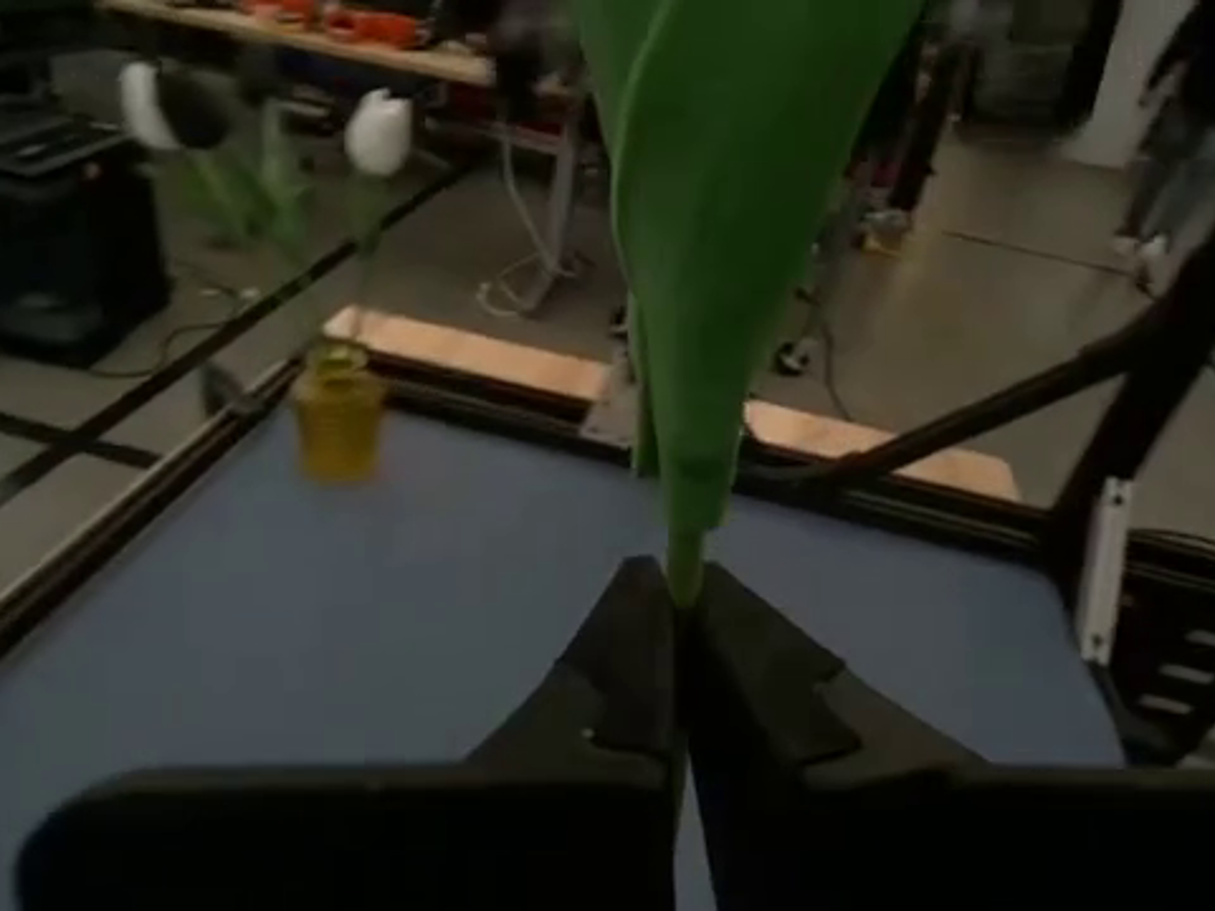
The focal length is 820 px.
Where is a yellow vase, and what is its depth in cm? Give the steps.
Pixel: (340, 393)
Opposite edges: (337, 342), (337, 482)
Apparent span = 482 − 342 = 140 px
Real span ≈ 11.5 cm
Depth = focal length × real span / apparent span = 820 × 11.5 / 140 = 67.4 cm
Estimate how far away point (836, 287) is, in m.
3.530
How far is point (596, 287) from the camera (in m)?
3.140
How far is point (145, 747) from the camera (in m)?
0.463
